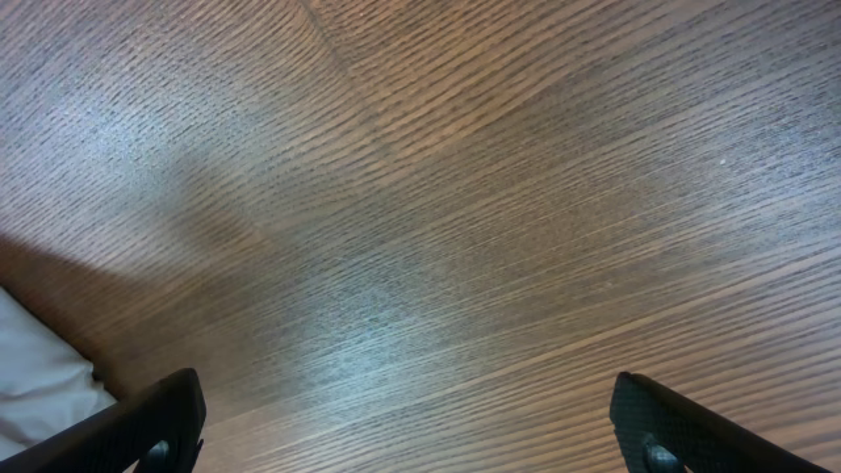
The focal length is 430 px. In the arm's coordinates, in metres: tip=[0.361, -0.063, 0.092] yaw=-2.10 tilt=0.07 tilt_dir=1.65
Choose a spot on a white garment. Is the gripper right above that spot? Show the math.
White garment: at (50, 393)
Spot straight below the gripper: (431, 209)
Error right in the picture ~ -0.218 m
Error up in the picture ~ -0.118 m
Picture right, in the arm's axes = (cos(yaw), sin(yaw)) = (cos(-2.10), sin(-2.10)) = (-0.505, -0.863)
Picture up, in the arm's axes = (-sin(yaw), cos(yaw)) = (0.863, -0.505)
Move = error right * picture right + error up * picture up = -0.218 * (-0.505, -0.863) + (-0.118) * (0.863, -0.505) = (0.008, 0.248) m
Goal = tip + move = (0.361, -0.063) + (0.008, 0.248) = (0.369, 0.185) m
Distance to move = sqrt(0.008**2 + 0.248**2) = 0.248 m
Lined up (within 0.02 m)? 0.248 >= 0.02, so no
